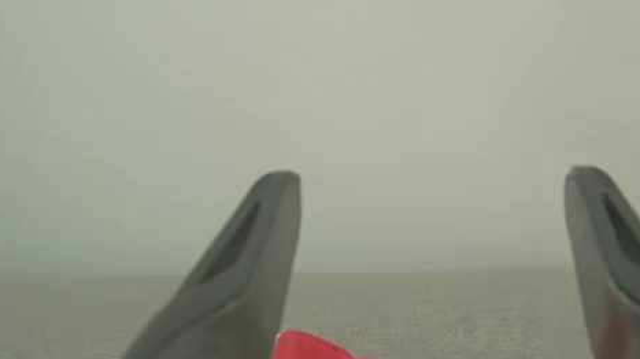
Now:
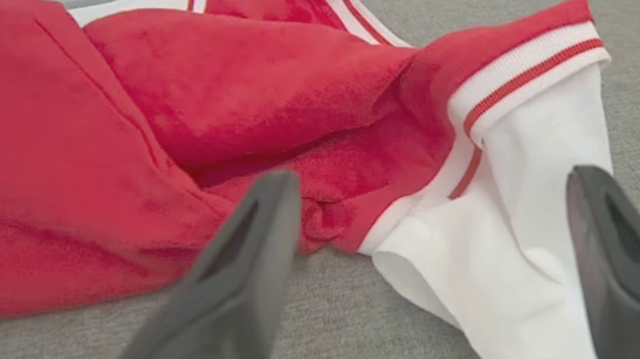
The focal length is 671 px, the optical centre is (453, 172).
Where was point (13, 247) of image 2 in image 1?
out of view
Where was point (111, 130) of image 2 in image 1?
out of view
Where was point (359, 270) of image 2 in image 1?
out of view
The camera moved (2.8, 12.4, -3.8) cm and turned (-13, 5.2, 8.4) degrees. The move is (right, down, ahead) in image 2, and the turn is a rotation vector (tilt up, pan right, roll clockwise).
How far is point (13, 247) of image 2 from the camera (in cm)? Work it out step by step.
Same point in image 1: out of view, so can't triangulate
Depth by eye ≈ 21.2 cm
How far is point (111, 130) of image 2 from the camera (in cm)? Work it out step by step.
Same point in image 1: out of view, so can't triangulate
Depth by eye ≈ 21.6 cm
